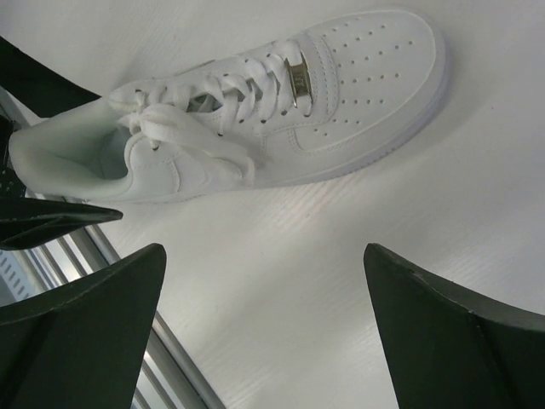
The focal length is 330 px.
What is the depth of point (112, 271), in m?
0.107
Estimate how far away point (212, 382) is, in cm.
31.1
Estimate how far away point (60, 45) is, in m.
0.352
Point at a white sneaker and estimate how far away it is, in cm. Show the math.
Pixel: (305, 108)
Opposite edges: (36, 191), (445, 63)
Apparent size = √((445 - 36)² + (191 - 63)²) = 429 px
Real size ≈ 27.4 cm
Depth = focal length · real size / apparent size = 330 · 27.4 / 429 = 21.1 cm
